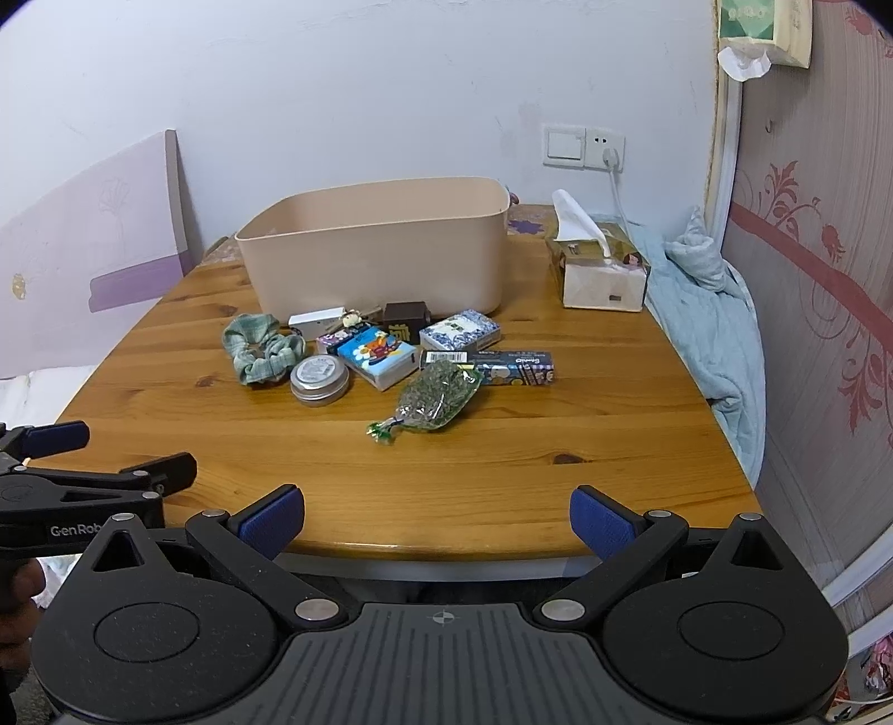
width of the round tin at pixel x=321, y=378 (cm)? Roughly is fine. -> I'd estimate 5 centimeters.
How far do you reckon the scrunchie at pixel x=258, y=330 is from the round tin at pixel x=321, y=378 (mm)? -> I get 108 millimeters.
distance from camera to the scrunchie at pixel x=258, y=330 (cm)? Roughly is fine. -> That's 39 centimeters.
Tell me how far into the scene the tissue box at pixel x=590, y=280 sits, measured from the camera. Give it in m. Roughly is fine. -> Roughly 0.43 meters.
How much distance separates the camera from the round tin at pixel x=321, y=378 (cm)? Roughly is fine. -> The round tin at pixel x=321, y=378 sits about 35 centimeters away.
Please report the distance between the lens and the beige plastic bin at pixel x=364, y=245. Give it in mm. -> Close to 370 millimeters.
